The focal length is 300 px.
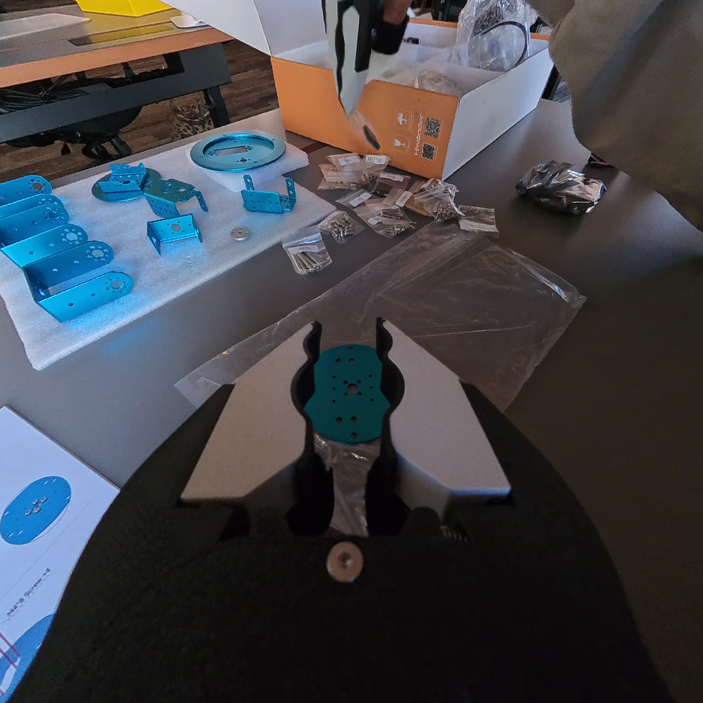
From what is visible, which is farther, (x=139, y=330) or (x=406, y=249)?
(x=406, y=249)

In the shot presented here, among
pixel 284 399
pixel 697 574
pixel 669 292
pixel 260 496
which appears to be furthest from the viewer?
pixel 669 292

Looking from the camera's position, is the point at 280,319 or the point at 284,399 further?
the point at 280,319

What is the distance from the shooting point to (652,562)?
0.529ft

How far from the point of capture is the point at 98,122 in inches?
52.45

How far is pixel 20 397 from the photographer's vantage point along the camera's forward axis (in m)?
0.221

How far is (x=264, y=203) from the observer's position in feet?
1.098

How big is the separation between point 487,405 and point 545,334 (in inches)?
7.99

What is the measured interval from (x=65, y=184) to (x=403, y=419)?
1.808 ft

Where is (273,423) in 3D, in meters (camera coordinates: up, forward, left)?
(-0.019, 0.080, 0.021)

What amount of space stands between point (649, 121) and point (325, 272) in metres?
0.284

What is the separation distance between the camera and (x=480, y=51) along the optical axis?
428 millimetres

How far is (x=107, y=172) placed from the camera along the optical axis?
1.320ft

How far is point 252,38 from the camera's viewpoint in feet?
1.389

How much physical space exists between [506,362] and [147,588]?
0.241 m

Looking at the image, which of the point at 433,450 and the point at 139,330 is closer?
the point at 433,450

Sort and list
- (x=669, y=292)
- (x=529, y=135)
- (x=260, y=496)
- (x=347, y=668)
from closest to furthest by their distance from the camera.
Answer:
(x=347, y=668)
(x=260, y=496)
(x=669, y=292)
(x=529, y=135)

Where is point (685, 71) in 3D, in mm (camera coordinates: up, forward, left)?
(195, 209, -232)

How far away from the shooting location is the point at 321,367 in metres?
0.232

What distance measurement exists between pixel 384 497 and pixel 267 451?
0.430ft

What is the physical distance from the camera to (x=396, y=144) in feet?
1.257

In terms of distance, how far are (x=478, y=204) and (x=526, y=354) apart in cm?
21.3

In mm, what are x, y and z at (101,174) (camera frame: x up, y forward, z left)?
(233, 400, 330)
